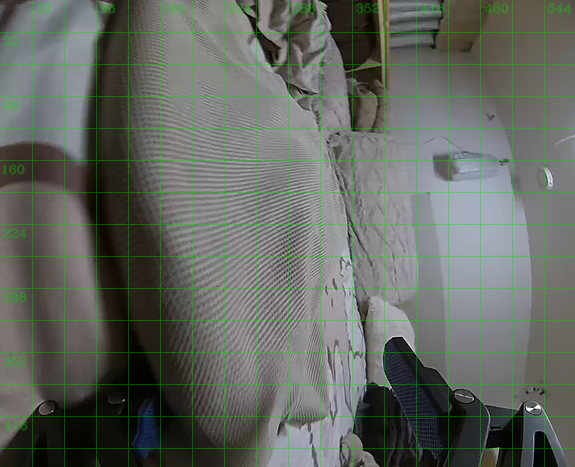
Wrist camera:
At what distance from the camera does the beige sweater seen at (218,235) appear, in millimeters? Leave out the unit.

94

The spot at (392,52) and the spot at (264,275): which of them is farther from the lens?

spot at (392,52)

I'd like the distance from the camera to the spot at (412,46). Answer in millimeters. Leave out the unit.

1196

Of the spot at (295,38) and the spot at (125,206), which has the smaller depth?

spot at (125,206)

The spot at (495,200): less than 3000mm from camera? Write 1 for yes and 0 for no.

1

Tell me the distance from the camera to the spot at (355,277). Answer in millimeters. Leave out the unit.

886

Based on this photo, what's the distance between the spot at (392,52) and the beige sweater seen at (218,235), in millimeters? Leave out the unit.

1690

